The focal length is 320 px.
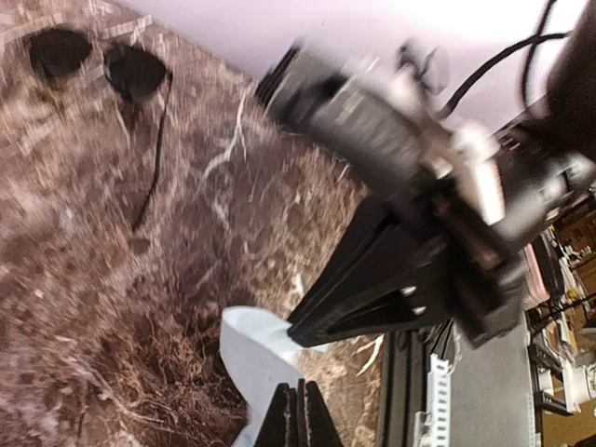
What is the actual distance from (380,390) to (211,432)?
166mm

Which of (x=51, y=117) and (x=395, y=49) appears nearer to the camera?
(x=51, y=117)

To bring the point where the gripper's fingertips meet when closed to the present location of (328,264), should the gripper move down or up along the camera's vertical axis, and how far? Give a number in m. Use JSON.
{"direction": "up", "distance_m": 0.035}

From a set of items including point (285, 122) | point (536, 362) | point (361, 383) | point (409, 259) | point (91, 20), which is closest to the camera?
point (285, 122)

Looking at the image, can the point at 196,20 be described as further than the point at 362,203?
Yes

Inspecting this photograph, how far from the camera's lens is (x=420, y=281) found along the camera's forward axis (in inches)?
4.77

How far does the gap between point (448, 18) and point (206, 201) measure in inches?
15.69

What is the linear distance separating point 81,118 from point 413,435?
1.404ft

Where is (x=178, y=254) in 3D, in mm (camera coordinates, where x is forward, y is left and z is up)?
(222, 81, -22)

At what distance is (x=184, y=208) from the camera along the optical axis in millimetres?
245

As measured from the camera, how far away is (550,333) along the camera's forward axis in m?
2.56

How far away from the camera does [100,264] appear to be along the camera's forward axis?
18.4 centimetres

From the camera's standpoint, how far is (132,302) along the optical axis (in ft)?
0.61

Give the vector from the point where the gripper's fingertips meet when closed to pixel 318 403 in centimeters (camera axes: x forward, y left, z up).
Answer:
(-1.7, -0.5, 0.6)

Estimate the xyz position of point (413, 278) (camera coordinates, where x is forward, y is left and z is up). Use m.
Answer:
(0.119, -0.049, -0.022)

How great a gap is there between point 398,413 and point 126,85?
1.291 ft

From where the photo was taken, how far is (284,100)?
2.96 inches

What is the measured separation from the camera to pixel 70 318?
156 mm

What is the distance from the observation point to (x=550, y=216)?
0.12 meters

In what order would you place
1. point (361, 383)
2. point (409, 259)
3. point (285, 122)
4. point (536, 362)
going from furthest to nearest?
point (536, 362) > point (361, 383) > point (409, 259) > point (285, 122)

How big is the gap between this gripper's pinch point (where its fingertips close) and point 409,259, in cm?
6.3

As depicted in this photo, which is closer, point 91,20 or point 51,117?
point 51,117

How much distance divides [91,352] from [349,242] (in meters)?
0.16

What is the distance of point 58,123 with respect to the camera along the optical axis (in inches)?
8.10

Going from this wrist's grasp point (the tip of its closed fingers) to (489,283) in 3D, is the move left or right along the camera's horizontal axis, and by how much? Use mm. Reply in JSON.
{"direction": "right", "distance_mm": 70}

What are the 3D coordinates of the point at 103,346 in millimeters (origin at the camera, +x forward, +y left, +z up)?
(161, 112, -74)

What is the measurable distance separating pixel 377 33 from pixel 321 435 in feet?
1.51
